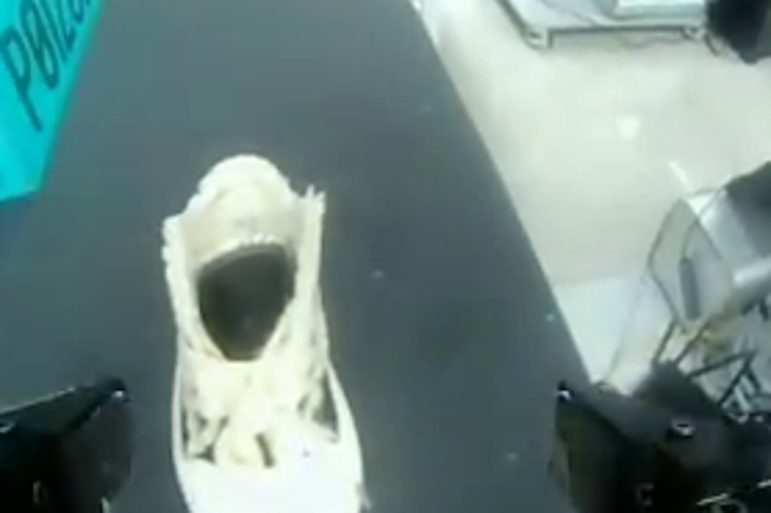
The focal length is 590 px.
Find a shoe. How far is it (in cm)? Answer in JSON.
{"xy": [259, 386], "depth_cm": 25.6}
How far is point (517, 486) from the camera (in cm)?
28.3
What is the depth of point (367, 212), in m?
0.433
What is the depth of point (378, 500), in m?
0.286
